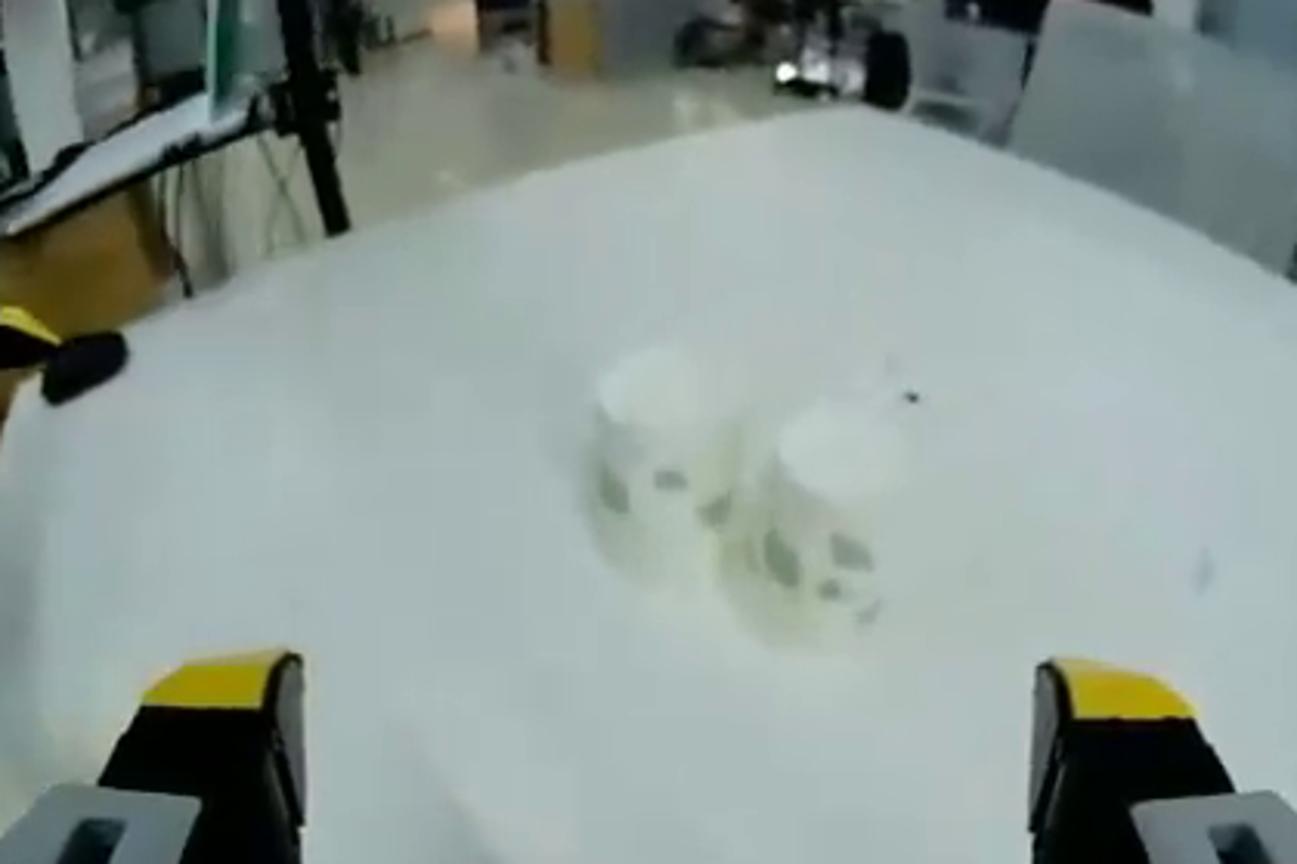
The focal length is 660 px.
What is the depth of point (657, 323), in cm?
44.6
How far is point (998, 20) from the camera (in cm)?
365.0
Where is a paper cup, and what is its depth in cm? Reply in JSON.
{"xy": [667, 428], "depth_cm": 23.3}
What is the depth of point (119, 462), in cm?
32.9
